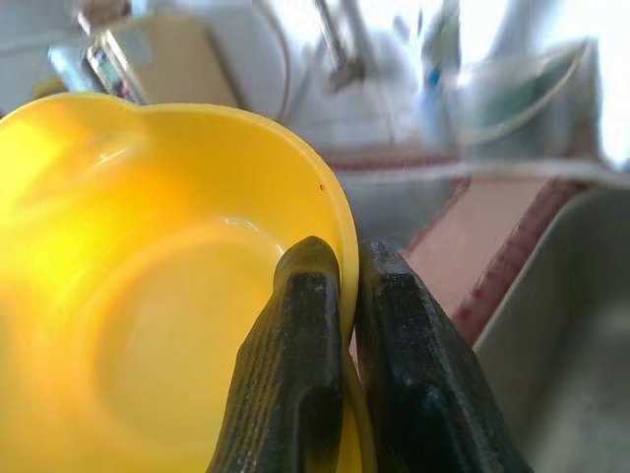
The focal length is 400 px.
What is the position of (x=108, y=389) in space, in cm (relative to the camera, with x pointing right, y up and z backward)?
(-7.1, -5.5, -13.5)

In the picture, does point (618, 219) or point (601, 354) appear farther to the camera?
point (601, 354)

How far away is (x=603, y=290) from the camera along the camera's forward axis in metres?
0.345

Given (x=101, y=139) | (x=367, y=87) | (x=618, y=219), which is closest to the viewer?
(x=101, y=139)

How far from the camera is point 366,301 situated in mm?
73

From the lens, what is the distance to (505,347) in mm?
264

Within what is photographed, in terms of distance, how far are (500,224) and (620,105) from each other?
0.115 metres

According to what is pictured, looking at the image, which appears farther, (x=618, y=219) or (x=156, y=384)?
(x=618, y=219)

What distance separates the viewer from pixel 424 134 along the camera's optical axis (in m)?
0.451

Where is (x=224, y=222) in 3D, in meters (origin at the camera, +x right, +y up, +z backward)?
(-0.033, 0.002, -0.144)

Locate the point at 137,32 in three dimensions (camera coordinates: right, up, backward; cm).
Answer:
(-27.3, 30.1, -60.7)

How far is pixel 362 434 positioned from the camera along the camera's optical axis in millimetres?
65

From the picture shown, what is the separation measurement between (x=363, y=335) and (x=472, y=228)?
279 mm

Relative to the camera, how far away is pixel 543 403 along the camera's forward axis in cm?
31.6

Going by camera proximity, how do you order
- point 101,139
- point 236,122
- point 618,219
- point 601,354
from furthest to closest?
point 601,354, point 618,219, point 101,139, point 236,122

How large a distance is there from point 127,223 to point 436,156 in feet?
1.252

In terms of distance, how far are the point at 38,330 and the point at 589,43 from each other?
1.270 ft

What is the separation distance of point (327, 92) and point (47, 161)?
1.675 ft

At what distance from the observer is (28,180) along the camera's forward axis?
0.443 feet

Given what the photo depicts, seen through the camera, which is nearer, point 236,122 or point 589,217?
point 236,122

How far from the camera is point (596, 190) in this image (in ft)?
1.021

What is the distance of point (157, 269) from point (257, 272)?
0.042m

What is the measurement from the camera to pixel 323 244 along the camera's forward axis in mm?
85
